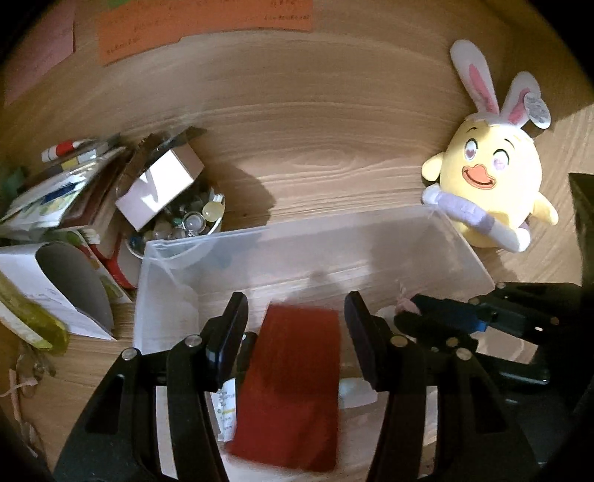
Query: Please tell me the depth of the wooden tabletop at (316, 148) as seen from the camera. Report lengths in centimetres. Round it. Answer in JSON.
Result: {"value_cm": 25}
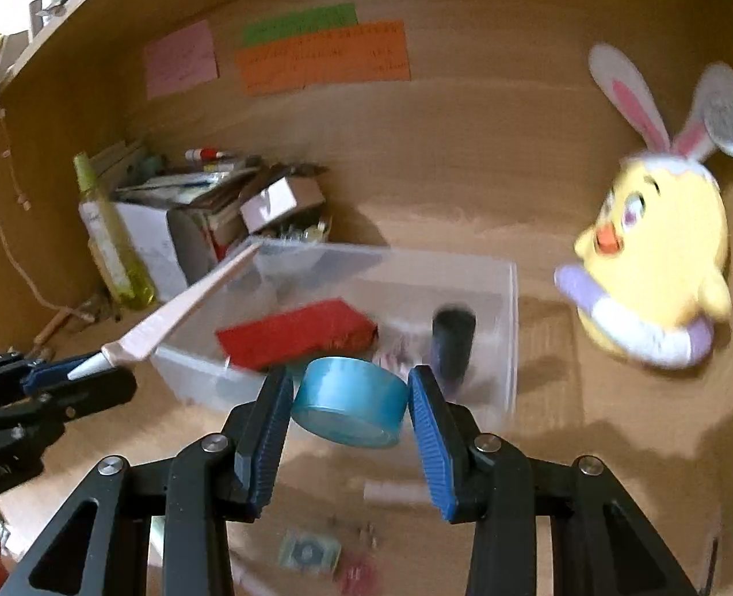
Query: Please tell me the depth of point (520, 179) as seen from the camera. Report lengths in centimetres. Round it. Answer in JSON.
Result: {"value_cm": 33}
